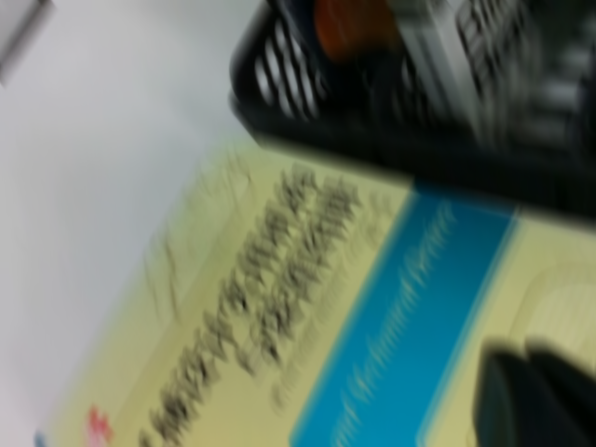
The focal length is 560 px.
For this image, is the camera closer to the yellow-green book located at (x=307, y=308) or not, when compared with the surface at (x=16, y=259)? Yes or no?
Yes

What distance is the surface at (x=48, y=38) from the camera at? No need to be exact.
About 55 centimeters

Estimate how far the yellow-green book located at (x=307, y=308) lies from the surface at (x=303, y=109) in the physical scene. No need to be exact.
About 14 centimeters

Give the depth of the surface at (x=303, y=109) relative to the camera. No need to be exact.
About 33 centimeters

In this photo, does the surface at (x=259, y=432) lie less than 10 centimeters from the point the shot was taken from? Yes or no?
No

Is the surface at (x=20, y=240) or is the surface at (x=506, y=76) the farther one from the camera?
The surface at (x=20, y=240)

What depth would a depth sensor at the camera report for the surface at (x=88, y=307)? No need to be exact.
About 39 centimeters

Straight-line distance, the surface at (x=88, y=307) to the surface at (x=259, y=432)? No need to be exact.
About 22 centimeters

